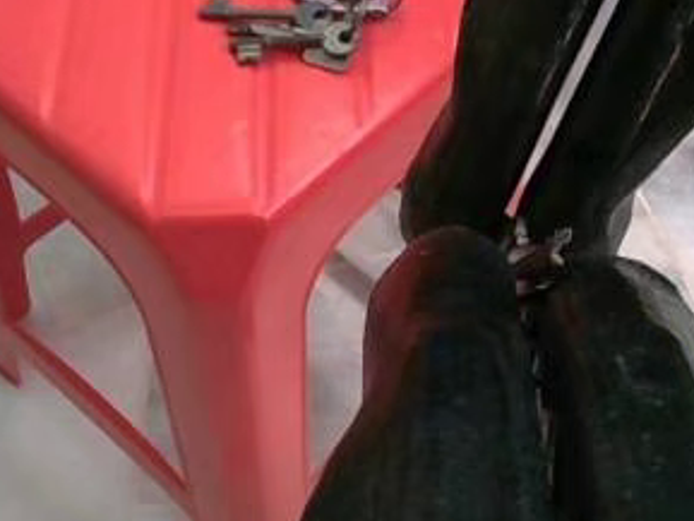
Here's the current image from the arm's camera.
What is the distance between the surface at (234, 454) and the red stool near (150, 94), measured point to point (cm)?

23.4 cm.

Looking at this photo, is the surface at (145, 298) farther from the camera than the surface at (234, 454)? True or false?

False.

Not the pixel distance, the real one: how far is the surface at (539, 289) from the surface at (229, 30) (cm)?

41.5 cm.

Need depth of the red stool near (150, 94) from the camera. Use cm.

46.8 cm.

